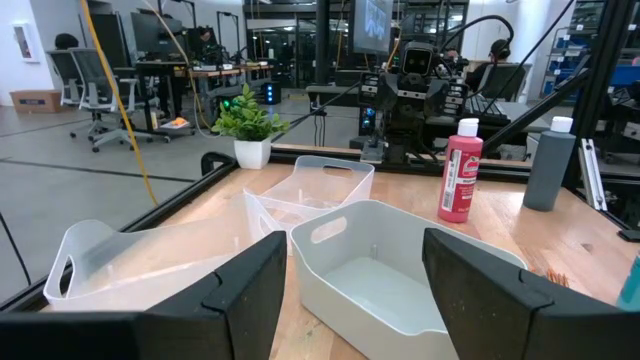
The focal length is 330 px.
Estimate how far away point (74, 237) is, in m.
0.359
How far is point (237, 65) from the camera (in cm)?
472.2
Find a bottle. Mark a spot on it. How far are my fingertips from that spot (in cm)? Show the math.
Where the fingertips would meet: pixel (352, 240), depth ≈ 11.0 cm
Bottle: pixel (465, 143), depth ≈ 48.0 cm
Forward = object depth − fingertip depth = 48.0 − 11.0 = 37.0 cm
Right of the fingertips ≈ 20.2 cm
Down from the fingertips ≈ -7.9 cm
Total distance = √(forward² + right² + down²) = √(37.0² + 20.2² + (-7.9)²) = 42.9 cm
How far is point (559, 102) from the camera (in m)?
0.638
